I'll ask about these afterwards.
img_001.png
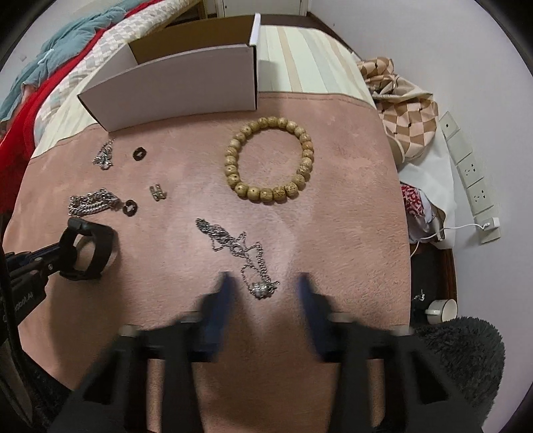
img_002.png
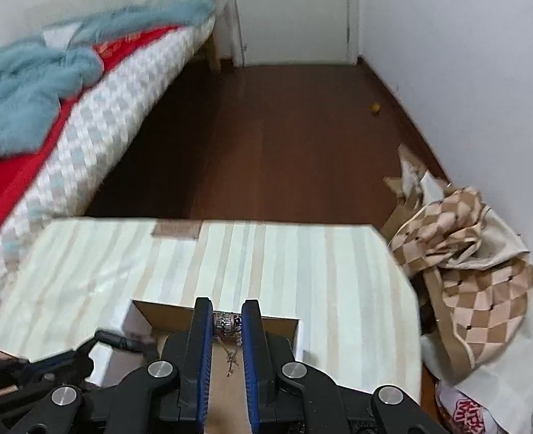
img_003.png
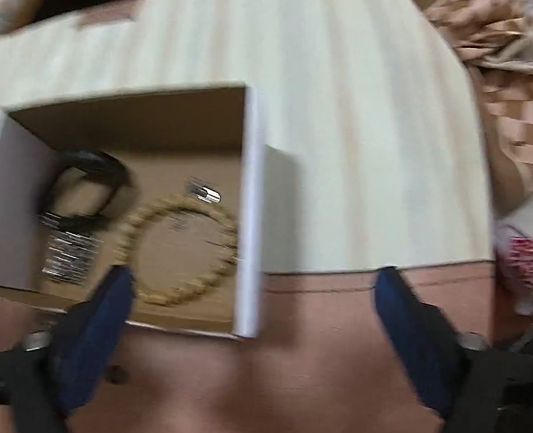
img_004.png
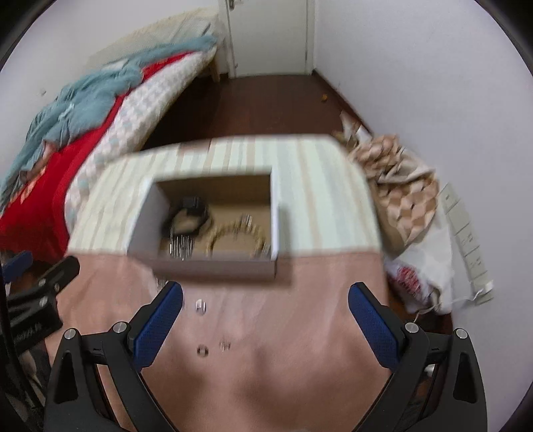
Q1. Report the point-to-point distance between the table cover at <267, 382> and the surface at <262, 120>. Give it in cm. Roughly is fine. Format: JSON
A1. {"result_cm": 138}

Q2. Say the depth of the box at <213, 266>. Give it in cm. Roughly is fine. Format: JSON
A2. {"result_cm": 22}

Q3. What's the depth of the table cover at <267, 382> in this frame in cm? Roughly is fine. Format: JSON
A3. {"result_cm": 18}

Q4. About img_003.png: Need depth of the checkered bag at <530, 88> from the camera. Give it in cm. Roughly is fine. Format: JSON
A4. {"result_cm": 46}

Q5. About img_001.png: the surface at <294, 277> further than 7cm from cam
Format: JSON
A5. {"result": true}

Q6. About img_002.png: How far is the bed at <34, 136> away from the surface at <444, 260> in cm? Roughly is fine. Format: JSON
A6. {"result_cm": 100}

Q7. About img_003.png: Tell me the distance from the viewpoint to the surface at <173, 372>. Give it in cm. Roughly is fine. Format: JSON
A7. {"result_cm": 19}

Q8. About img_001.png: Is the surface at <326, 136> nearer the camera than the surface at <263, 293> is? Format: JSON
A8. {"result": false}

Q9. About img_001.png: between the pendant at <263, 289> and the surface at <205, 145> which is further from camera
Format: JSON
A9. {"result": "surface at <205, 145>"}

